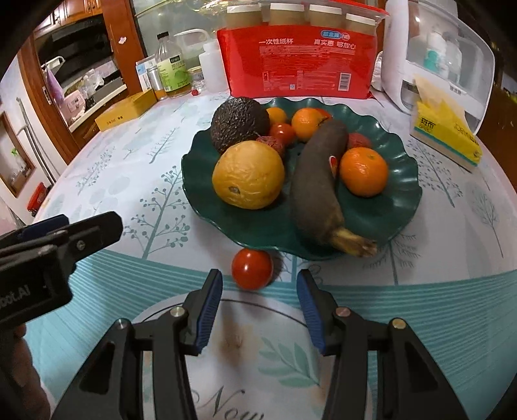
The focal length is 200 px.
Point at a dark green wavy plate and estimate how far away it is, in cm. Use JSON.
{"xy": [401, 200], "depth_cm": 13.7}
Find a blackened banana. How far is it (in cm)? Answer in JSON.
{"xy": [318, 181], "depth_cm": 13.1}
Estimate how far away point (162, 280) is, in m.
0.139
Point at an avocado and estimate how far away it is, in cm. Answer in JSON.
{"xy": [239, 124], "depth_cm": 17.0}
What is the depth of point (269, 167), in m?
0.134
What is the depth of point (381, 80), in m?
0.309
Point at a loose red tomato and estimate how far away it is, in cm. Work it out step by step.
Location: (252, 269)
Opposite edges: (231, 268), (273, 271)
Size in pixels = √((273 − 231)² + (271 − 268)²) = 42 px
Real size ≈ 2.6 cm
Depth = focal length × real size / size in pixels = 200 × 2.6 / 42 = 12.4 cm
